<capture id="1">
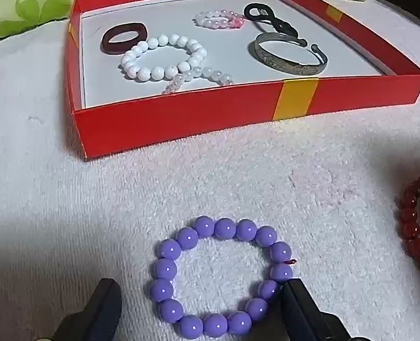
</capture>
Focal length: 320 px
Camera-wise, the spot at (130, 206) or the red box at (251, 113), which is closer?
spot at (130, 206)

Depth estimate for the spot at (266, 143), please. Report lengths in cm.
18

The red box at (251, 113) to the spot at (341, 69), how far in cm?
12

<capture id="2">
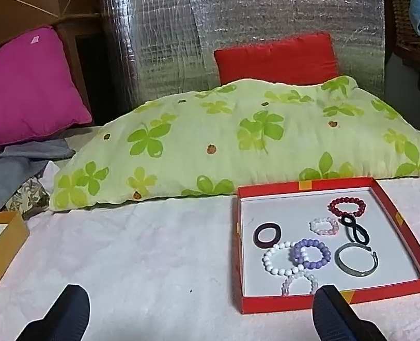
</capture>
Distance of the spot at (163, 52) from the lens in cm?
111

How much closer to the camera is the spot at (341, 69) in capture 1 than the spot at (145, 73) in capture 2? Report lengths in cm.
91

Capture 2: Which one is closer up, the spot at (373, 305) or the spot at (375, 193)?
spot at (373, 305)

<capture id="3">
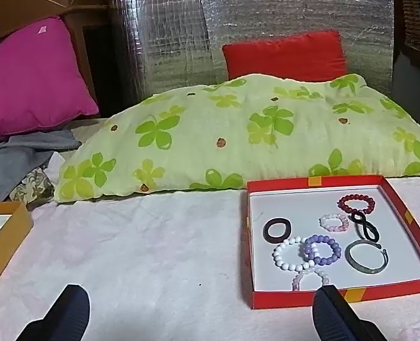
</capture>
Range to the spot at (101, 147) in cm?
67

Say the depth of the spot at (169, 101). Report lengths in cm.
73

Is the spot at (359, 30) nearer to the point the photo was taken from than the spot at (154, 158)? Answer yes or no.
No

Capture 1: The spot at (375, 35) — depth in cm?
26

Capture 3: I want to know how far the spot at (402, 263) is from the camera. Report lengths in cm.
38

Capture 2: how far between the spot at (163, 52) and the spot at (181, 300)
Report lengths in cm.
95

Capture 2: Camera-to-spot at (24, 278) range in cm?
46

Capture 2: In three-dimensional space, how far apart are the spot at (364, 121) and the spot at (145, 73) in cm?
82

